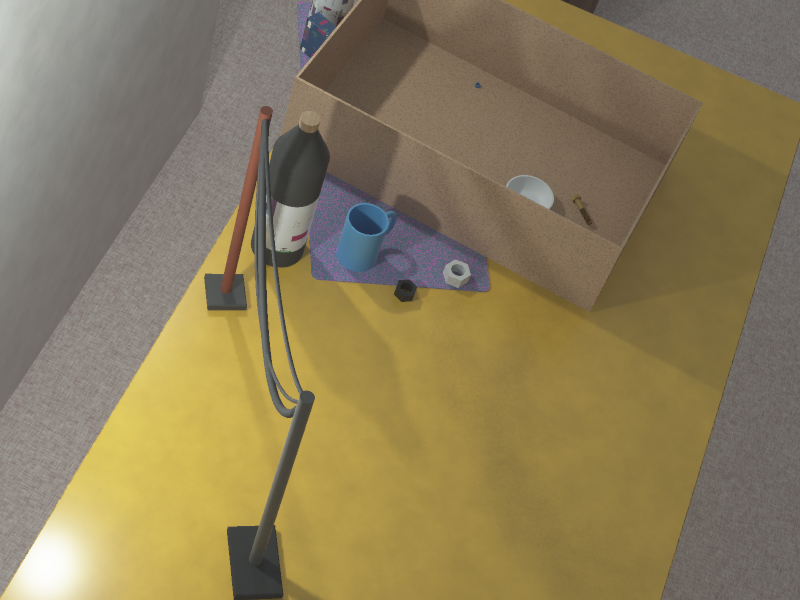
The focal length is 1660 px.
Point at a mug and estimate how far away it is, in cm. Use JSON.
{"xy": [363, 236], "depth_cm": 264.4}
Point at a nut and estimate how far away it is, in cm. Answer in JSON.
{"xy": [406, 286], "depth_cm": 271.1}
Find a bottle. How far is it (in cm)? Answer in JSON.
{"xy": [295, 188], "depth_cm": 253.2}
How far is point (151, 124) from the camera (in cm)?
344.5
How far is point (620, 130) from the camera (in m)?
3.01
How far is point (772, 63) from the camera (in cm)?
438.1
